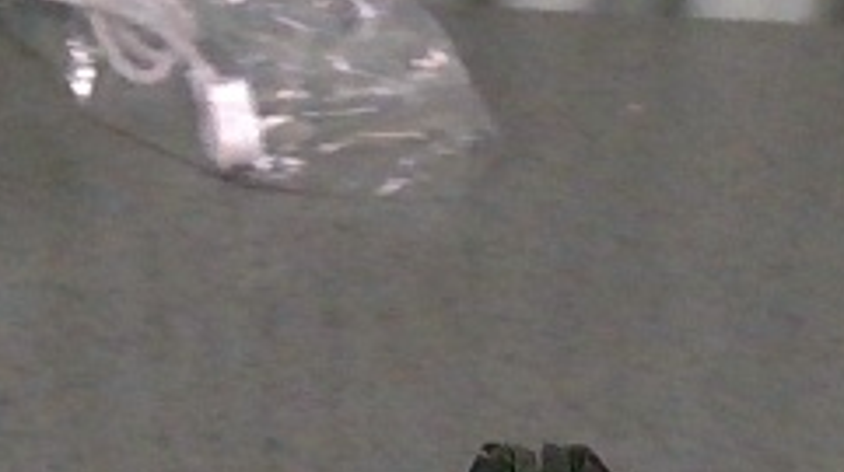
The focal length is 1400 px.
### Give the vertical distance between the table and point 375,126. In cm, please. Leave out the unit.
1.8

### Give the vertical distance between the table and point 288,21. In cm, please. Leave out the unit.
4.4

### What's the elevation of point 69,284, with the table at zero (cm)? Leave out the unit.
0.0

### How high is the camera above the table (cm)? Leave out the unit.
28.2

